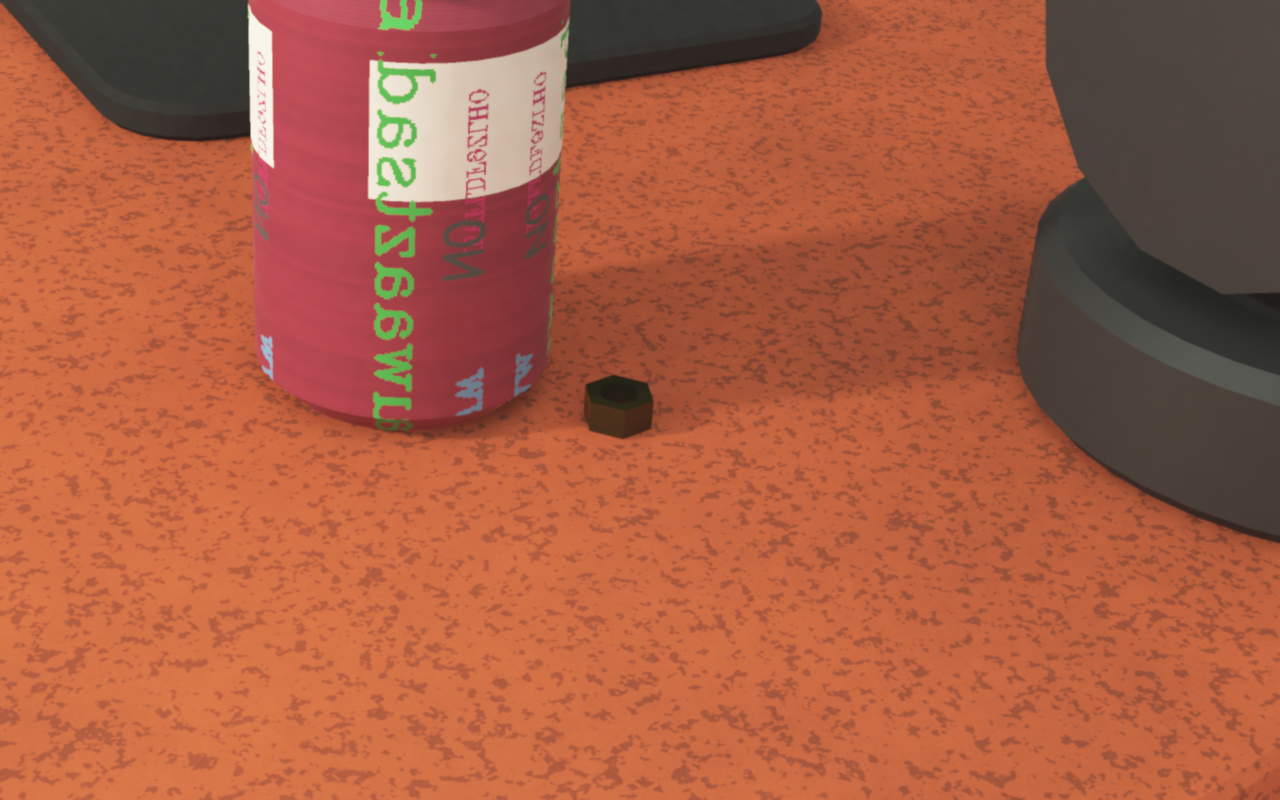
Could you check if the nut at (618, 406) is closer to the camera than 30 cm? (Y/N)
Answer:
N
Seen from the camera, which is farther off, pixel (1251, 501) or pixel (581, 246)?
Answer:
Pixel (581, 246)
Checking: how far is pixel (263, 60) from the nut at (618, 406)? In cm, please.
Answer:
About 9.7 cm
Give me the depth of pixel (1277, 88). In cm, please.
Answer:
About 38.5 cm
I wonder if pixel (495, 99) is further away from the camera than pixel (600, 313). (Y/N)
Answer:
N
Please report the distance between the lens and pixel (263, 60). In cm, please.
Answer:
About 39.8 cm
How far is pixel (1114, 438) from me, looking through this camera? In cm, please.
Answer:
About 42.5 cm
